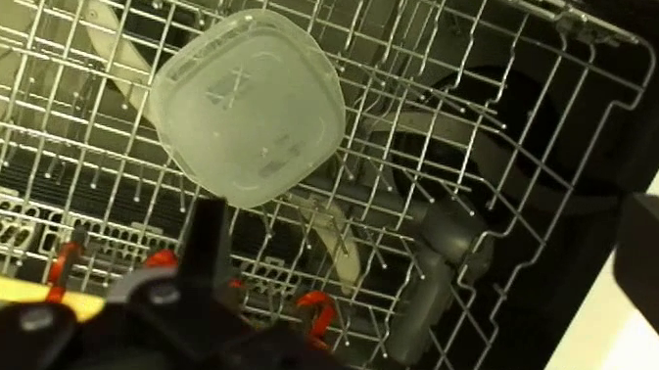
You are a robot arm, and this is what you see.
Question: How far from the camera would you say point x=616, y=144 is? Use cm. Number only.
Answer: 59.8

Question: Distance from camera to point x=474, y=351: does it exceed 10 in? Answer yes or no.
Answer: yes

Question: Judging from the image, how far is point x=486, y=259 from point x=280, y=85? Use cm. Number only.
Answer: 26.8

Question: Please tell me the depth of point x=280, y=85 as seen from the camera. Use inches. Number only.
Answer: 24.3

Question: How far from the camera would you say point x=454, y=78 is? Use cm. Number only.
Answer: 75.4

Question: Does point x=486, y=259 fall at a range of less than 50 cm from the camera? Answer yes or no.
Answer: no

